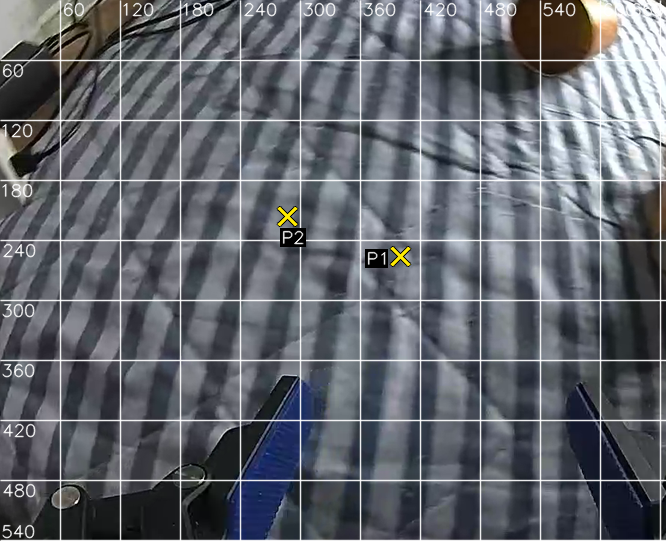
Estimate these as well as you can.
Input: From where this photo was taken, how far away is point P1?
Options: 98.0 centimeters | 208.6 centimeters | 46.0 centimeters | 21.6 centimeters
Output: 21.6 centimeters
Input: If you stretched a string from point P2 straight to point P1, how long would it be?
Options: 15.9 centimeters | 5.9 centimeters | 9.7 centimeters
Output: 5.9 centimeters
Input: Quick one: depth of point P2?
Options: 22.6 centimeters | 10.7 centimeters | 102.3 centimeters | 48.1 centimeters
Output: 22.6 centimeters
